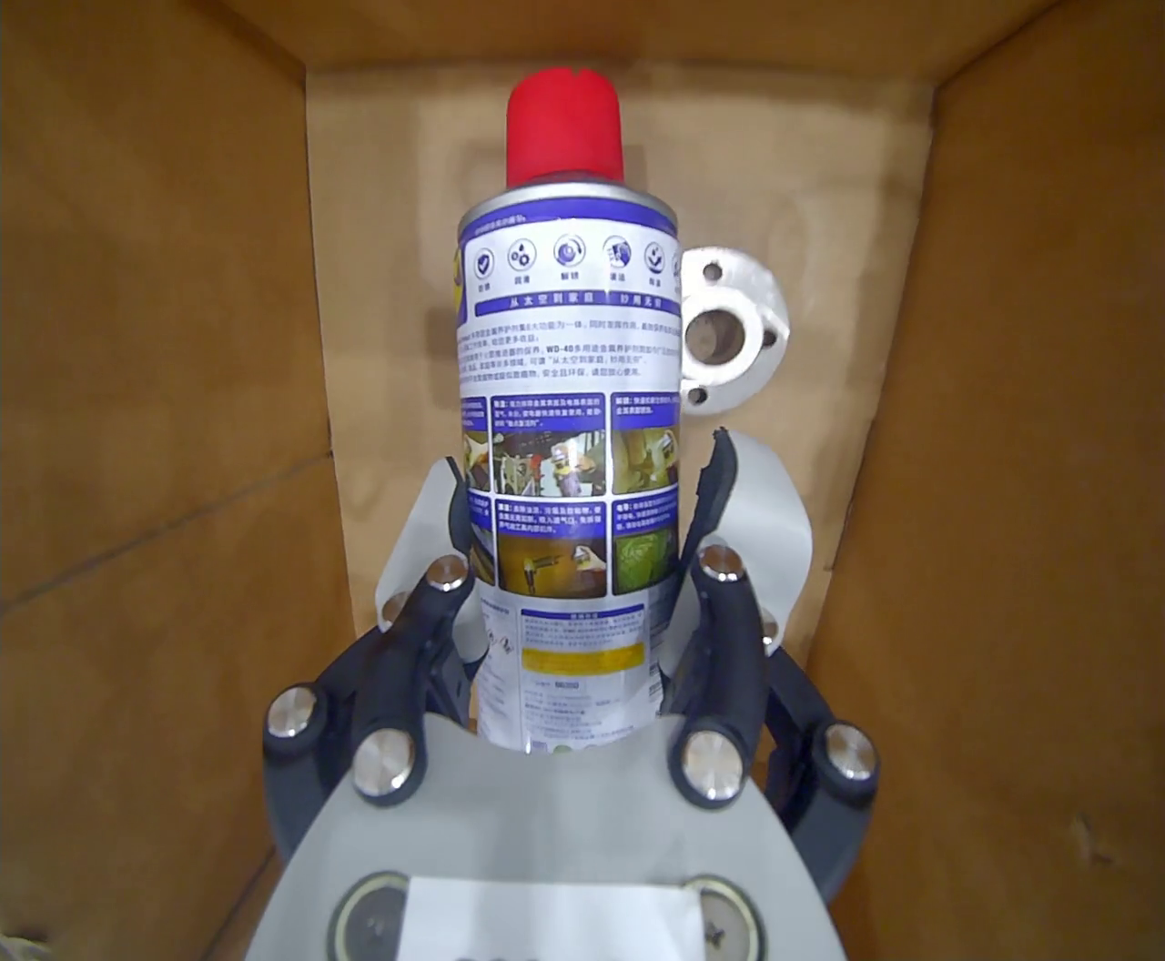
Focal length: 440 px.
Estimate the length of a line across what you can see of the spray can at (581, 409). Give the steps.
Physical size ≈ 5.2 cm
Edge pixels: (461, 409), (680, 409)
Size in the image = 680 - 461 = 219 px
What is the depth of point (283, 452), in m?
0.163
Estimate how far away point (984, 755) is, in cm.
9.5
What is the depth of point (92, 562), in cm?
9.9
